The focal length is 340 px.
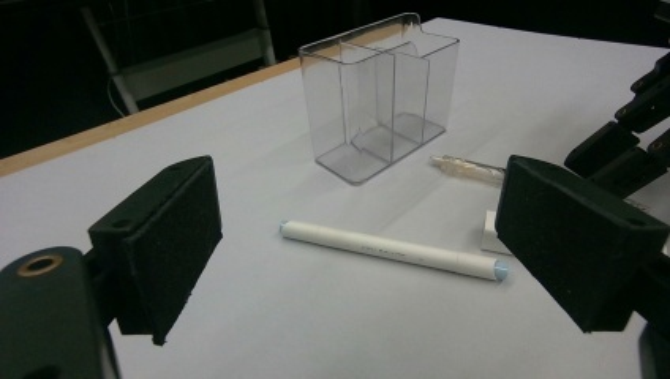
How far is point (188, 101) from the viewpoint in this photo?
0.497 meters

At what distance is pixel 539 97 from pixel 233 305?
1.240 ft

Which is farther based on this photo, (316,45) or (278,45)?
(278,45)

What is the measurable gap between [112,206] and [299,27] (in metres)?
2.336

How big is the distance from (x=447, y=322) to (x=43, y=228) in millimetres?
316

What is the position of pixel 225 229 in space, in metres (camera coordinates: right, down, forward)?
(-0.083, 0.030, 0.259)

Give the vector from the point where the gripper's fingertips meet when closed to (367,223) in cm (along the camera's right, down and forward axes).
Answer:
(1.4, 2.3, 14.0)

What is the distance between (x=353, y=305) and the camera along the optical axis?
0.654 ft

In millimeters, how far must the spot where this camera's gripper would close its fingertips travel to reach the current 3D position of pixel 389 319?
108

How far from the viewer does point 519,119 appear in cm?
34.7

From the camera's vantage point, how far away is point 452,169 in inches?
11.38

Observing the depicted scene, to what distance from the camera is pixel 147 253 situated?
68 mm

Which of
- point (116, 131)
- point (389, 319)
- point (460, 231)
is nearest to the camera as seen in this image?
point (389, 319)

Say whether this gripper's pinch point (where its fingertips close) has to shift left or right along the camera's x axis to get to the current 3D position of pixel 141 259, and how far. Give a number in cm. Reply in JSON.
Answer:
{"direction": "left", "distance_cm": 4.7}

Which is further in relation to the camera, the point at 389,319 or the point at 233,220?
the point at 233,220

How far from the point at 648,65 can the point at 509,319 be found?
433mm

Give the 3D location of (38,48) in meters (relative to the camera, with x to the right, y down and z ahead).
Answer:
(-1.151, -0.551, 1.323)

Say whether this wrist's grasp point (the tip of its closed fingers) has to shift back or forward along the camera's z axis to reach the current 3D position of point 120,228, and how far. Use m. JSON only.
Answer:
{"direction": "back", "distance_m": 0.048}

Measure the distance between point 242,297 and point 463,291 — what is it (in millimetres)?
133

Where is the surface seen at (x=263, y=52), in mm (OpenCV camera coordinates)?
(-390, -743, 1855)

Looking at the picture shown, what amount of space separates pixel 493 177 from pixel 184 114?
1.183 feet

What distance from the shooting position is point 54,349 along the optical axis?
0.146 feet

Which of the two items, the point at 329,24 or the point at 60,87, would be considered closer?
the point at 60,87

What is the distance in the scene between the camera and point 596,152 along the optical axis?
0.241 metres

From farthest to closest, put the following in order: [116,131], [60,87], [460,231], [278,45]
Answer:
[278,45]
[60,87]
[116,131]
[460,231]

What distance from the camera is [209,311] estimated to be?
0.671ft

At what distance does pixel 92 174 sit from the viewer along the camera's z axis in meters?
0.335
